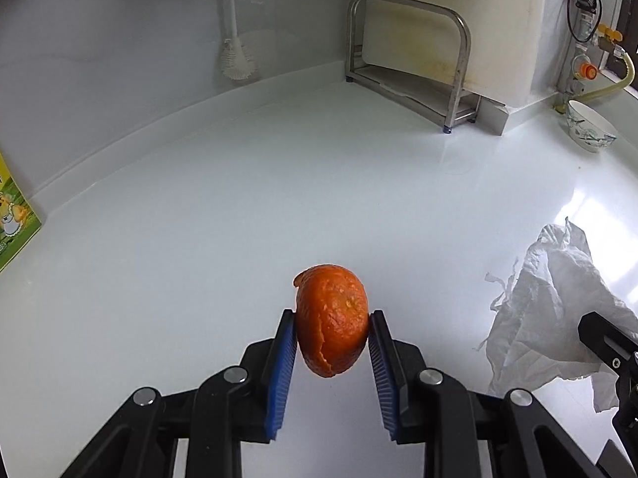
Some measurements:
Operator: Does the orange at (331, 320) stretch wider than 10 mm? True or false?
Robot: true
Operator: The orange at (331, 320) — real length? No need to be exact. Tell me briefly.
Robot: 44 mm or so.
Operator: Which has the larger depth value, the white plastic wrapper at (532, 342) or the orange at (331, 320)? Tell me briefly.
Robot: I'd go with the white plastic wrapper.
